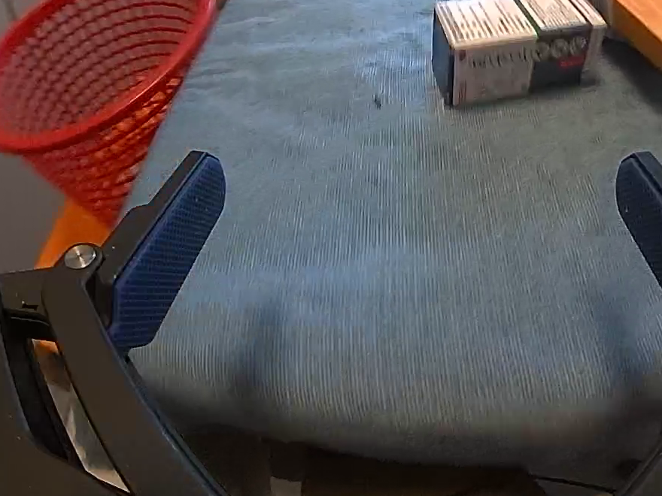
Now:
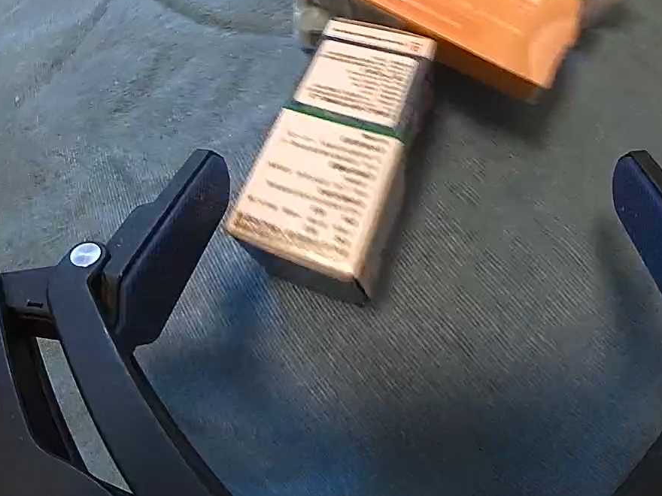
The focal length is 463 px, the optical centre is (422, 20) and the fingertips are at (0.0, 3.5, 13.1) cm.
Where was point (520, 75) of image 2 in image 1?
out of view
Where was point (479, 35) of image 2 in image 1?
[652, 19]
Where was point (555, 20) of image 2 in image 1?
out of view
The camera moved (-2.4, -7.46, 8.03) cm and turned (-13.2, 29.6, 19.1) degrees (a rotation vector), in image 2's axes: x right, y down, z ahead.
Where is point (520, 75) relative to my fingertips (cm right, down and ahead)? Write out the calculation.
Match in image 1: out of view, so can't triangulate
Depth by eye: about 13.2 cm
Right of the camera = (x - centre x) * depth / focal length = (520 - 422) * 13.2 / 463 = 2.8 cm
Down from the camera = (y - centre y) * depth / focal length = (75 - 20) * 13.2 / 463 = 1.6 cm
Offset = (right, down, depth) - fingertips = (2.8, 1.6, 13.2) - (0.0, 3.5, 13.1) = (2.8, -1.9, 0.1) cm
If I closed now, would that point be between the fingertips? maybe
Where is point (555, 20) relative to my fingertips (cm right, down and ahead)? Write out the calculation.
Match in image 1: out of view, so can't triangulate
Depth by eye: about 14.7 cm
Right of the camera: about 4.4 cm
Down from the camera: about 0.0 cm
Offset = (right, down, depth) - fingertips = (4.4, 0.0, 14.7) - (0.0, 3.5, 13.1) = (4.4, -3.5, 1.6) cm
If I closed now, would that point be between the fingertips? no
